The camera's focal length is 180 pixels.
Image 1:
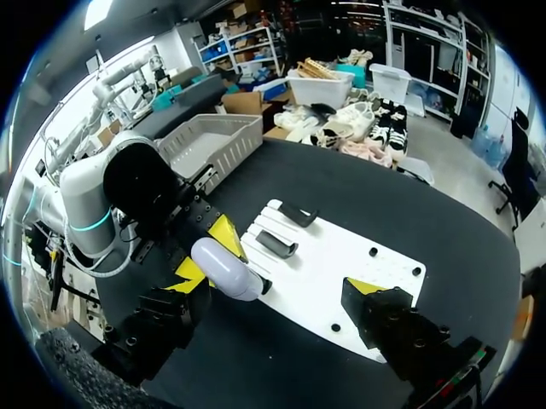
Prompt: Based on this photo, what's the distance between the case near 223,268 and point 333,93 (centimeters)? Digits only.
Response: 115.2

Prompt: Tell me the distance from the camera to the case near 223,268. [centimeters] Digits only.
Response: 10.5

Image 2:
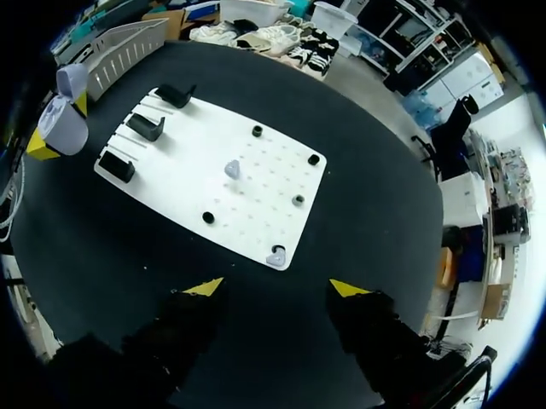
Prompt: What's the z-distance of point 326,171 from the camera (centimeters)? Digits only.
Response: 23.9

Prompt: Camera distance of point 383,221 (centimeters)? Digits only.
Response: 25.4

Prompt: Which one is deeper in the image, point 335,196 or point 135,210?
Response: point 335,196

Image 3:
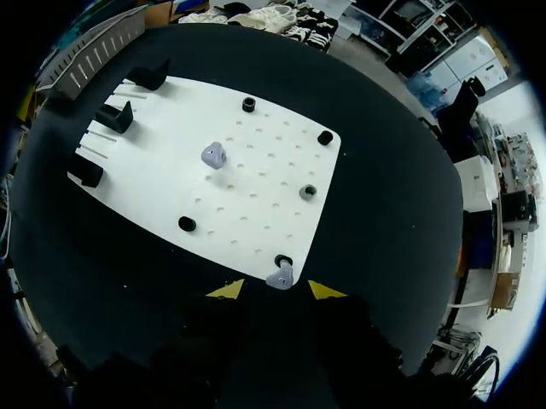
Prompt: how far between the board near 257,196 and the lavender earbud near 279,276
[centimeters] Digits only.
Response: 6.7

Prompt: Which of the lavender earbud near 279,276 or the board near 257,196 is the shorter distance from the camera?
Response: lavender earbud

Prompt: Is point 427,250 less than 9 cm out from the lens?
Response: no

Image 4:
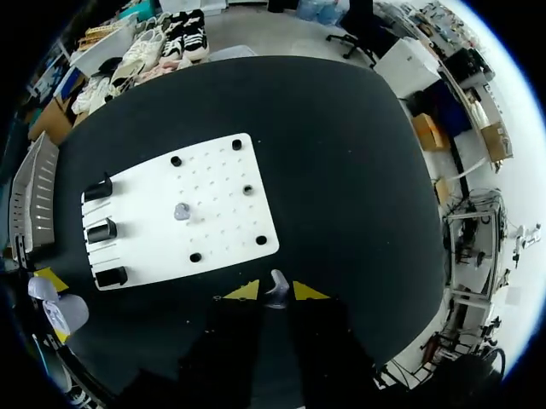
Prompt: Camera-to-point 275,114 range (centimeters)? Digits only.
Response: 23.8

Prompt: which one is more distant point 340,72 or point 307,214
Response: point 340,72

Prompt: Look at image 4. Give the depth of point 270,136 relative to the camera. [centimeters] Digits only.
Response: 23.3

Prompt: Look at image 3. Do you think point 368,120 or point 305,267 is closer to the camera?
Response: point 305,267

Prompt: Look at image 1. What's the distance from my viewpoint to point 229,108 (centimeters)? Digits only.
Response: 137.4

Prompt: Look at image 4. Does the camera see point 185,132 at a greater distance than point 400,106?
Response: no

